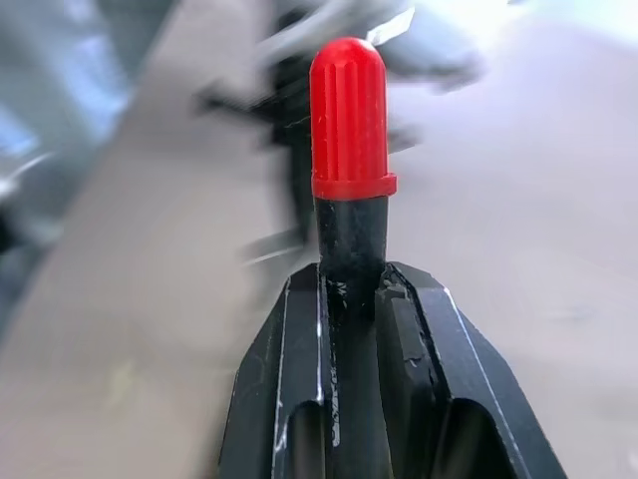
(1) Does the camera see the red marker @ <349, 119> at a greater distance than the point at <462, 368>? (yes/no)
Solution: yes
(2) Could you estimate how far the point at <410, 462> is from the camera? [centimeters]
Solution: 6.8 centimeters
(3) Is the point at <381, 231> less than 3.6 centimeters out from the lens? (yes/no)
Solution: no
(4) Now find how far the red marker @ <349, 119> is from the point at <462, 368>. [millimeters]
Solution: 53 millimeters
